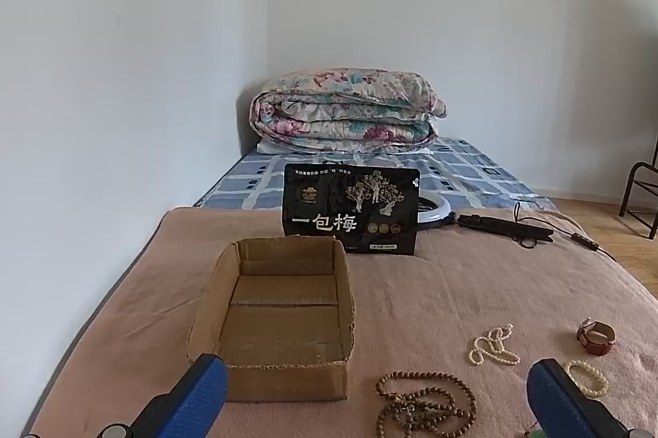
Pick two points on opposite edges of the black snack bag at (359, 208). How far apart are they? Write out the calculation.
Actual size ≈ 23.4 cm
Edge pixels: (282, 203), (417, 212)
Size in the image = sqrt((417 - 282)^2 + (212 - 203)^2) = 135 px
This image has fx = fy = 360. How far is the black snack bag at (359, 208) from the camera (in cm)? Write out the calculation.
Depth = focal length * actual size / size in the image = 360 * 23.4 / 135 = 62.4 cm
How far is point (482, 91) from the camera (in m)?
1.714
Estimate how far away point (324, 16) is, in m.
1.465
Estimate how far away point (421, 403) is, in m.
0.348
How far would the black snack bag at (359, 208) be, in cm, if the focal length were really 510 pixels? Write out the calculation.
Depth = focal length * actual size / size in the image = 510 * 23.4 / 135 = 88.4 cm
